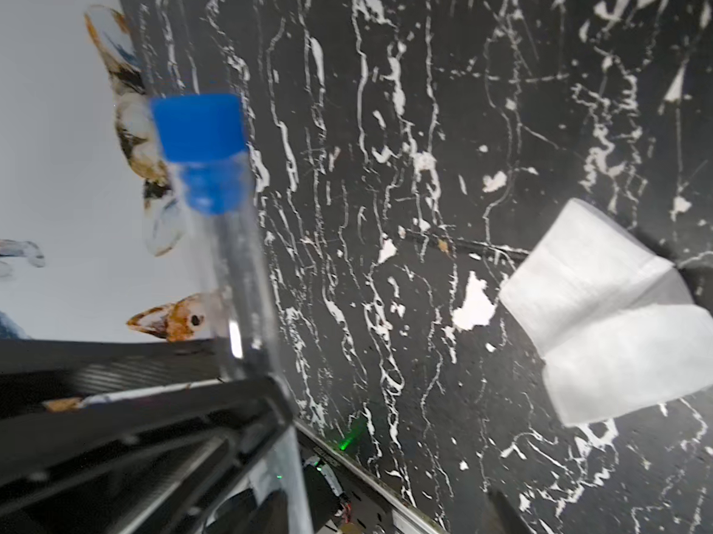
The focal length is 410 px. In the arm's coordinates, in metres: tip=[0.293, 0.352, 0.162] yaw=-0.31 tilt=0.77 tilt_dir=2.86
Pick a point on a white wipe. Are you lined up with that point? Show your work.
White wipe: pixel (615, 313)
Going straight down, the gripper lands at: (609, 285)
Offset right in the image ≈ 0.006 m
Offset up in the image ≈ -0.011 m
Image right, in the arm's axes = (cos(yaw), sin(yaw)) = (cos(-0.31), sin(-0.31)) = (0.952, -0.305)
Image up, in the arm's axes = (-sin(yaw), cos(yaw)) = (0.305, 0.952)
Move = offset right * image right + offset up * image up = 0.006 * (0.952, -0.305) + (-0.011) * (0.305, 0.952) = (0.002, -0.012) m
Target = tip + move = (0.293, 0.352) + (0.002, -0.012) = (0.295, 0.340) m
Distance to move = sqrt(0.002^2 + (-0.012)^2) = 0.012 m
Lined up (within 0.02 m)? 0.012 < 0.02, so yes
